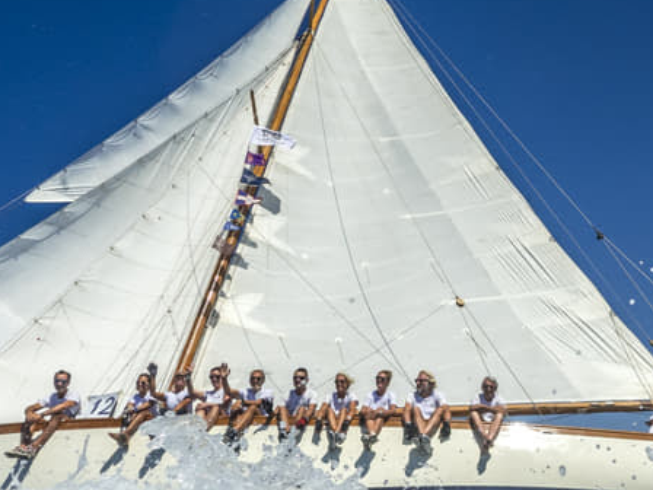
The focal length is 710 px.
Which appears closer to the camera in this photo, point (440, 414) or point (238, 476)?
point (238, 476)

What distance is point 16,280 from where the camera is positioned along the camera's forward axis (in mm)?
12242

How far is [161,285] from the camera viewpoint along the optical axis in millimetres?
13156

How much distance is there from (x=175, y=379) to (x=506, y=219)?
701 cm

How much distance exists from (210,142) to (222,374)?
5.35m

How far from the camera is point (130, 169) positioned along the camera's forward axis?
13.6 m

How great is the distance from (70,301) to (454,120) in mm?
8211

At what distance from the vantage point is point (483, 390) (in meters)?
10.5

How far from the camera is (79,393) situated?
464 inches

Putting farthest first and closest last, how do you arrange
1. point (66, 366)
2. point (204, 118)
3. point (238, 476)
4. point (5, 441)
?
point (204, 118) > point (66, 366) > point (5, 441) > point (238, 476)

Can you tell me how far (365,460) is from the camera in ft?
32.2

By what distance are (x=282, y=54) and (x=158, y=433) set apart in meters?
10.4

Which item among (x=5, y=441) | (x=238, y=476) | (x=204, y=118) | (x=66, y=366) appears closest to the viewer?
(x=238, y=476)

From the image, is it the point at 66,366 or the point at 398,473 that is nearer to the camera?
the point at 398,473

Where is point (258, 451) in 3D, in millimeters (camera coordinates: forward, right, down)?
(9707, -919, 2852)

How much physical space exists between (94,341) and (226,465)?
494 centimetres

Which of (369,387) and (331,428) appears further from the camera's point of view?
(369,387)

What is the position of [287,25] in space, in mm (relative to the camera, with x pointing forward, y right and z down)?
(17555, -912, -5297)

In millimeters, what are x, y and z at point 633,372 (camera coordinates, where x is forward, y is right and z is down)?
(12628, 5563, 2329)

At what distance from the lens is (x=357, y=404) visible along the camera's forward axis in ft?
32.9

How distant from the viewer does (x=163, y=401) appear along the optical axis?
10302 millimetres

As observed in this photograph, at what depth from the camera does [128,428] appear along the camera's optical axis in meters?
9.44

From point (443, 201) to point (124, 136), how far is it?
23.4 ft
